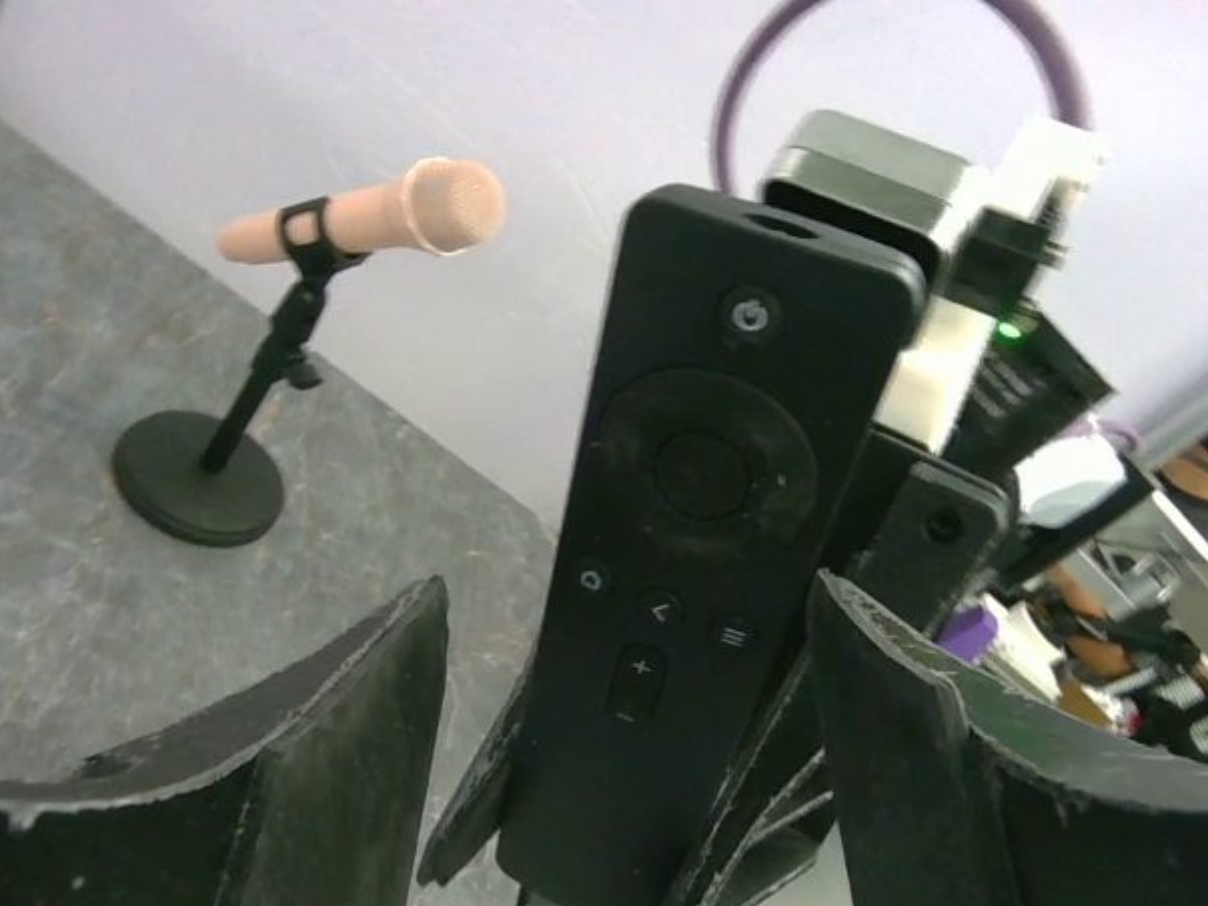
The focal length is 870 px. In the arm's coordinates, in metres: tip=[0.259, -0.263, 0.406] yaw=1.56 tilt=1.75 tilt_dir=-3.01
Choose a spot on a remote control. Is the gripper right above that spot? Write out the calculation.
Remote control: pixel (766, 305)
Going straight down, the gripper lands at: (584, 636)
Offset right in the image ≈ -0.018 m (measured in the arm's xy plane; from this camera angle, the point appears right of the landing spot)
Offset up in the image ≈ -0.002 m
Image right, in the arm's axes = (cos(yaw), sin(yaw)) = (cos(1.56), sin(1.56)) = (0.011, 1.000)
Image up, in the arm's axes = (-sin(yaw), cos(yaw)) = (-1.000, 0.011)
Move = offset right × image right + offset up × image up = -0.018 × (0.011, 1.000) + (-0.002) × (-1.000, 0.011) = (0.002, -0.018) m
Goal = tip + move = (0.259, -0.263) + (0.002, -0.018) = (0.261, -0.281) m
Distance to move = √(0.002² + (-0.018)²) = 0.018 m
Lined up (within 0.02 m)? 0.018 < 0.02, so yes
